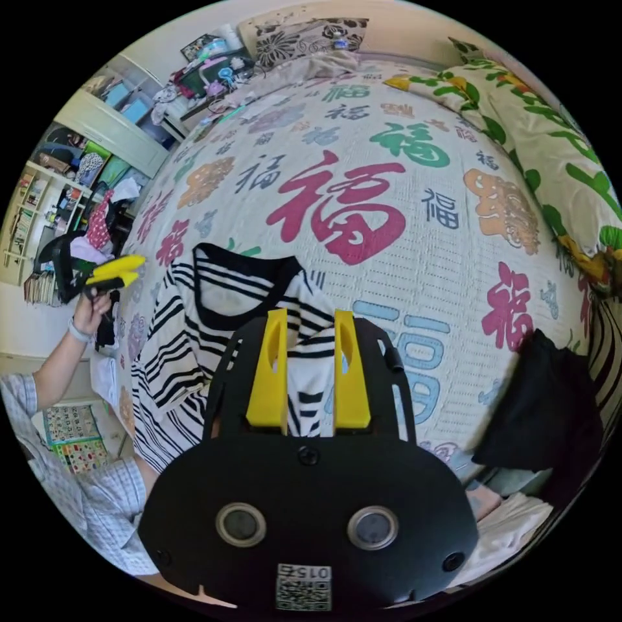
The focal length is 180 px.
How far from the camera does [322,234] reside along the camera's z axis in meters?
0.210

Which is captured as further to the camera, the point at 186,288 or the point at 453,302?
the point at 186,288

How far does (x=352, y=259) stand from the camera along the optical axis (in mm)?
196

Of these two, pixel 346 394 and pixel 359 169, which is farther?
pixel 359 169

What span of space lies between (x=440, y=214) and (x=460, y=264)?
69 millimetres

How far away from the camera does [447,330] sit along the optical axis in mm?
161

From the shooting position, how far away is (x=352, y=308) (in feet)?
0.629

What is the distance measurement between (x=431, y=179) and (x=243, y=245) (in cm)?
28.7

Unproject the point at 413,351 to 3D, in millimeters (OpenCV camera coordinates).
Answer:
(105, 37, 170)

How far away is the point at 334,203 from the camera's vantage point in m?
0.209

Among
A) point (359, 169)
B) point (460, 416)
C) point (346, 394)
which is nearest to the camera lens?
point (346, 394)

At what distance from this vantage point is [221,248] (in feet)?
0.811

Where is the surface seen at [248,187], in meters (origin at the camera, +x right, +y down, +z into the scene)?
(-0.110, -0.223, 0.260)

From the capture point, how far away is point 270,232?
0.760ft

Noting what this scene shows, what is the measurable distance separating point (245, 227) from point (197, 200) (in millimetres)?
198

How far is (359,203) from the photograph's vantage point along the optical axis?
0.656ft

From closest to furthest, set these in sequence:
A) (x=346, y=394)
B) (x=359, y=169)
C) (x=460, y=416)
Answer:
(x=346, y=394), (x=460, y=416), (x=359, y=169)

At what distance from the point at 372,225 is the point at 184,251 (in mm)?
331

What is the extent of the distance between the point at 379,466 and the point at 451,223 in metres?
0.252

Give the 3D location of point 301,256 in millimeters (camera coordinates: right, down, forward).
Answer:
(-12, -72, 214)

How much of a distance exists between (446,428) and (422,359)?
93 mm

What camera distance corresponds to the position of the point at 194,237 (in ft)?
0.928

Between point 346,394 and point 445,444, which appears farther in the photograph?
point 445,444
